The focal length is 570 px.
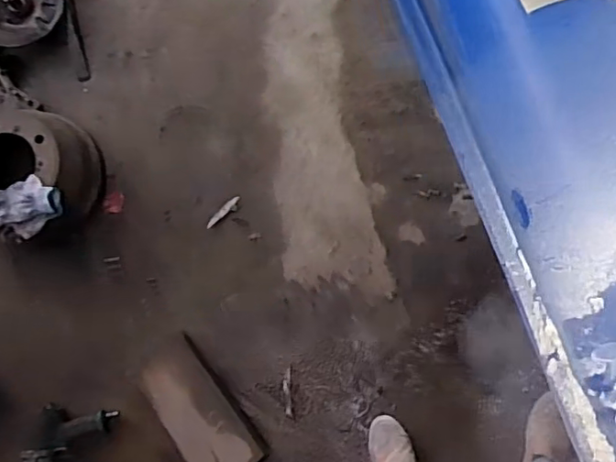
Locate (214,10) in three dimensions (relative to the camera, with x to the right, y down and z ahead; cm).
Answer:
(-25.6, -60.4, 158.7)

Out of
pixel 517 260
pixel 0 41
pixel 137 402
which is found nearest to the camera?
pixel 517 260

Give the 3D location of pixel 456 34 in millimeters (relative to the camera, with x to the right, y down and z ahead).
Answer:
(90, -119, 339)

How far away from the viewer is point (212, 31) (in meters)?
1.579

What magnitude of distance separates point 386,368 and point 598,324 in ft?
3.597

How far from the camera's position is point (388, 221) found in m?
1.462

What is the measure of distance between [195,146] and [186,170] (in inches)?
2.72

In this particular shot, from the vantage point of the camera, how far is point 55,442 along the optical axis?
133.3 cm

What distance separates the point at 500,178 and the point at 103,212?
1.332 m

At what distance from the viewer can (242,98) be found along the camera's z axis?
1548 mm

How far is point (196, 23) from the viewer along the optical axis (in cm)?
159.6

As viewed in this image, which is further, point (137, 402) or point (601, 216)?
point (137, 402)

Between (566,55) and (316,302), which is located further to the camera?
(316,302)

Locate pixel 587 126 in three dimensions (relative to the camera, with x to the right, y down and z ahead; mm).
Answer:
(155, -58, 307)

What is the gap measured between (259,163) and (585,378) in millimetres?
1248

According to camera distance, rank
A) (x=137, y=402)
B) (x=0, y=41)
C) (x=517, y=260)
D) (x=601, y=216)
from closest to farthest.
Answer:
(x=601, y=216) → (x=517, y=260) → (x=137, y=402) → (x=0, y=41)

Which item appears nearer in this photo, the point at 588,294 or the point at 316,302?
the point at 588,294

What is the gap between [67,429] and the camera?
4.393ft

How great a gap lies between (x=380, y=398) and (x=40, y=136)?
1.042 meters

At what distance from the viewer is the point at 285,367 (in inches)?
54.46

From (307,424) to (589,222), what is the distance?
1163 millimetres

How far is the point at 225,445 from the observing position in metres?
1.290

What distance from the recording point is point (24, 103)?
1.623 metres
